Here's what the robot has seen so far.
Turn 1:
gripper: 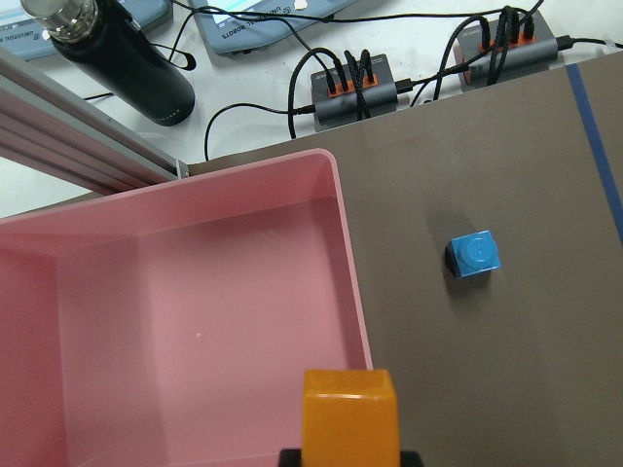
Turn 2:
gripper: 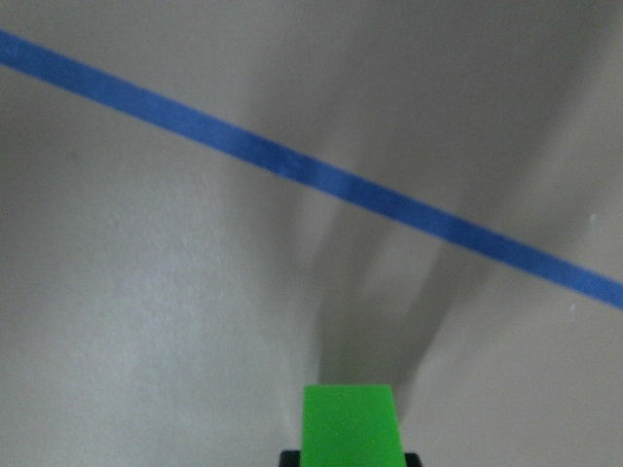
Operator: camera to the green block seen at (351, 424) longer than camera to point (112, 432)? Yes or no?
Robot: no
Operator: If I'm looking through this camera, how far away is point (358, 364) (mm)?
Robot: Looks like 192 millimeters.
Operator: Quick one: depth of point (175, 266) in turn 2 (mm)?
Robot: Point (175, 266) in turn 2 sits about 171 millimeters away.
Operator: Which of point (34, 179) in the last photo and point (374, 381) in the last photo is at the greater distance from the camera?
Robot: Point (374, 381) in the last photo, it's more distant.
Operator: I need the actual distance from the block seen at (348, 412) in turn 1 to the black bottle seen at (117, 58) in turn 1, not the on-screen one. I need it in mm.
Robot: Roughly 425 millimeters.
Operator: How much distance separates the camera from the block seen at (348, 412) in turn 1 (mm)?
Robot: Estimated at 147 millimeters.
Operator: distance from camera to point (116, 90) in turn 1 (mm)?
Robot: Maybe 492 millimeters.
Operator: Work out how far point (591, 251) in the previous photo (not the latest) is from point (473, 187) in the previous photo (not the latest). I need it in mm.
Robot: I'd say 108 millimeters.
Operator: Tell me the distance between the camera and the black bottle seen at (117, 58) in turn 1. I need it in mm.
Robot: I'd say 441 millimeters.
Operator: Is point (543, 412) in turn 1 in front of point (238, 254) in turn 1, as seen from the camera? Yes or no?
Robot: yes
